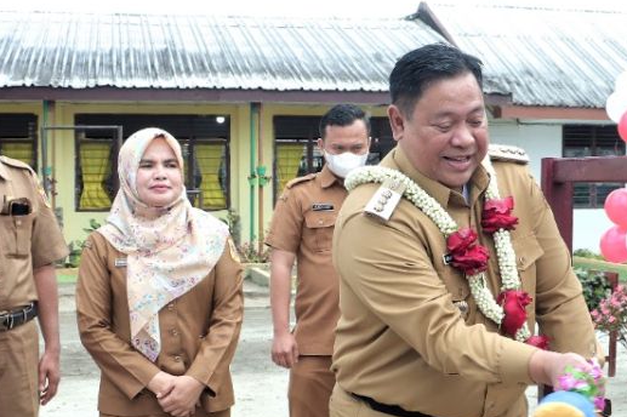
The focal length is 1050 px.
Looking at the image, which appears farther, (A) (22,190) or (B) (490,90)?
(B) (490,90)

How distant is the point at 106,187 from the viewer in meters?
16.1

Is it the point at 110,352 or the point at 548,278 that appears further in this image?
the point at 110,352

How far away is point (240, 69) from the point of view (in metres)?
16.0

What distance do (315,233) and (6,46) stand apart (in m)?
13.7

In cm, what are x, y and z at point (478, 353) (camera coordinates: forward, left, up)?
(207, -33, -29)

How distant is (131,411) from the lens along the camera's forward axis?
10.7ft

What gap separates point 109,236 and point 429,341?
58.0 inches

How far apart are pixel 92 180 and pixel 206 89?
8.36 ft

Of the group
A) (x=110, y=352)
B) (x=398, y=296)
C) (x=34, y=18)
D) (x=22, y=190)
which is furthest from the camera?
(x=34, y=18)

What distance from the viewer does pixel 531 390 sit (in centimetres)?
781

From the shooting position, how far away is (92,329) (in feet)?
10.9

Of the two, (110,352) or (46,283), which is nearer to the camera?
(110,352)

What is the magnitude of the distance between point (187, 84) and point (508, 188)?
496 inches

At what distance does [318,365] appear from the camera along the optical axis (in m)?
4.30

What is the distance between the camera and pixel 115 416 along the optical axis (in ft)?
10.8

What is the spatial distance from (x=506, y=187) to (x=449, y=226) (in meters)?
0.31

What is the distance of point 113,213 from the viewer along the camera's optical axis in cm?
349

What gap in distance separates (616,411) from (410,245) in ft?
16.5

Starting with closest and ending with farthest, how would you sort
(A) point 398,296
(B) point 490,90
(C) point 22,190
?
1. (A) point 398,296
2. (C) point 22,190
3. (B) point 490,90

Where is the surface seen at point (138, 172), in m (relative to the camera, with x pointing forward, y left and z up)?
(3.31, 0.53, 0.11)

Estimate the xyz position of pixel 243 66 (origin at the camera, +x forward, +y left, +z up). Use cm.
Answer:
(1625, 105, 215)

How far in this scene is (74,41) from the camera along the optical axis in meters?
17.5
